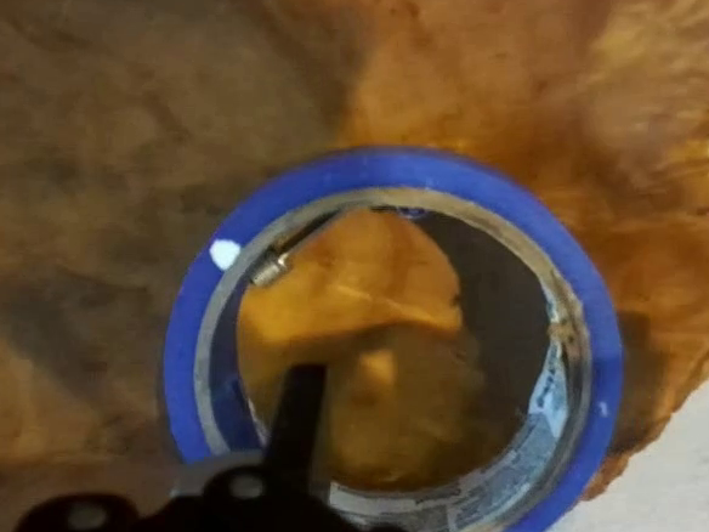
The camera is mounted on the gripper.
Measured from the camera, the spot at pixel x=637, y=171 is 17.7 centimeters away.
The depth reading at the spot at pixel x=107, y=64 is 18.1 centimeters.
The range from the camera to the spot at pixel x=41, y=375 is 20.8 centimeters.
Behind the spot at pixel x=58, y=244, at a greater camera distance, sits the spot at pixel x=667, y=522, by 9.9 centimeters.
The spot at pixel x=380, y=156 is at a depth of 17.7 centimeters.
